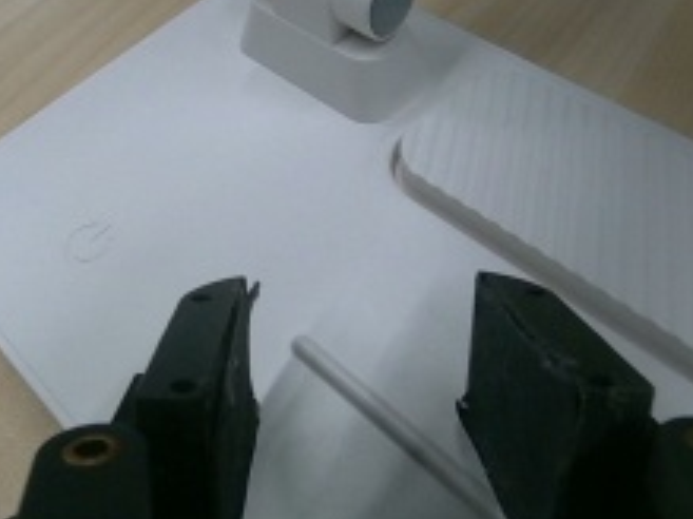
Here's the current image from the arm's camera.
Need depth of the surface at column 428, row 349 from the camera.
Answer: 122 mm from the camera.
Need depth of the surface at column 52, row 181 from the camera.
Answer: 152 mm from the camera.
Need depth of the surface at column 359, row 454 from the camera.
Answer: 113 mm from the camera.
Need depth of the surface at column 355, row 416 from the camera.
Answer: 115 mm from the camera.
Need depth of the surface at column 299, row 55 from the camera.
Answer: 159 mm from the camera.
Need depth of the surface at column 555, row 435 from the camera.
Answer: 75 mm from the camera.
